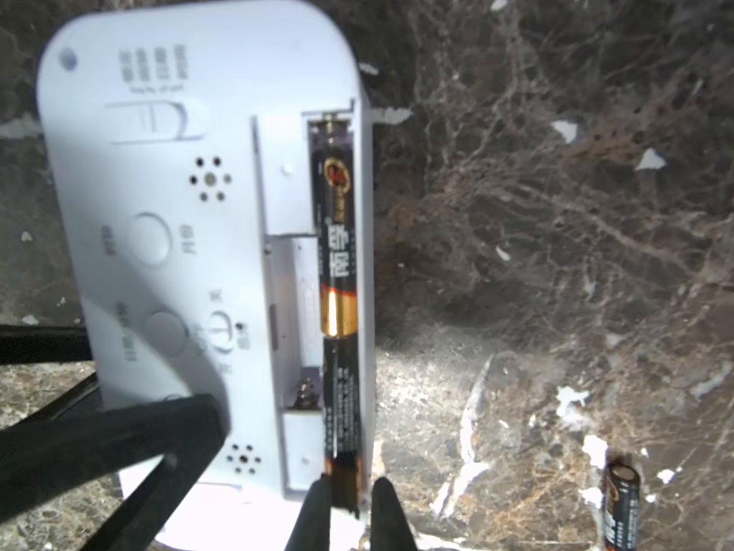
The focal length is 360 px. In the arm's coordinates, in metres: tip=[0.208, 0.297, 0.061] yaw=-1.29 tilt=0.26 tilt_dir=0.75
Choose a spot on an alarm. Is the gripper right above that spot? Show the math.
Alarm: pixel (175, 181)
Where the gripper would land: (351, 485)
Offset right in the image ≈ -0.041 m
Offset up in the image ≈ 0.074 m
Image right, in the arm's axes = (cos(yaw), sin(yaw)) = (cos(-1.29), sin(-1.29)) = (0.277, -0.961)
Image up, in the arm's axes = (-sin(yaw), cos(yaw)) = (0.961, 0.277)
Move = offset right × image right + offset up × image up = -0.041 × (0.277, -0.961) + 0.074 × (0.961, 0.277) = (0.060, 0.060) m
Goal = tip + move = (0.208, 0.297) + (0.060, 0.060) = (0.268, 0.357) m
Distance to move = √(0.060² + 0.060²) = 0.085 m
Lined up (within 0.02 m)? 0.085 ≥ 0.02, so no
